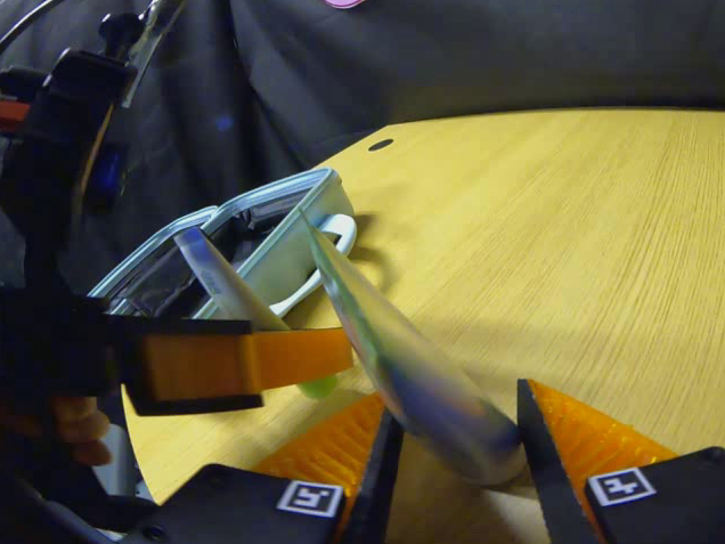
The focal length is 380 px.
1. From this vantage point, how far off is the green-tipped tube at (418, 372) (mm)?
93 millimetres
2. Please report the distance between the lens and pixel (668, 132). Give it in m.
0.294 metres
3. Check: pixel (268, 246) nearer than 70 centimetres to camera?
yes
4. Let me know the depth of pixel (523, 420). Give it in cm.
11.6 centimetres
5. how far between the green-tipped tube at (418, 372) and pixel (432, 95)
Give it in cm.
72.6 centimetres
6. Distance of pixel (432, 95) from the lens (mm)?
658 millimetres
